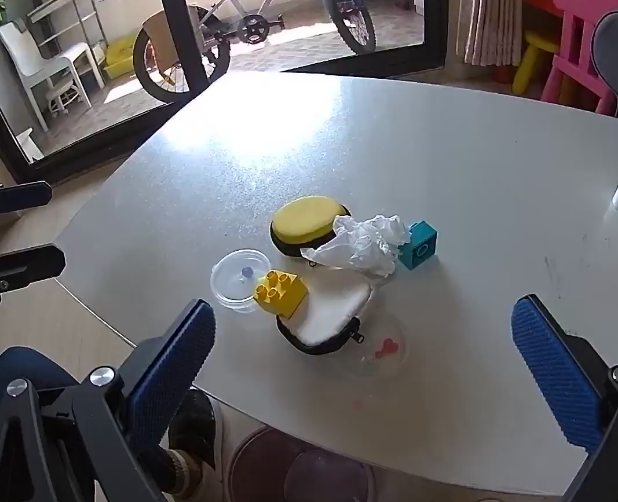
Input: How far back from the lens is the surface at <505, 14> (mm)? Digits only.
Output: 975
Input: Which sits further from the lens, the surface at <289, 6> or the surface at <523, 340>?
Output: surface at <289, 6>
Input: Tell me which of the surface at <568, 239> and the surface at <538, 80> is more distant from the lens.
Output: surface at <538, 80>
Input: Could you estimate how far the surface at <97, 55> is from the camera (mm)? Digits only.
Output: 2195
Input: Could you estimate how far the surface at <462, 27> is from the camera (mm)? Digits only.
Output: 1149
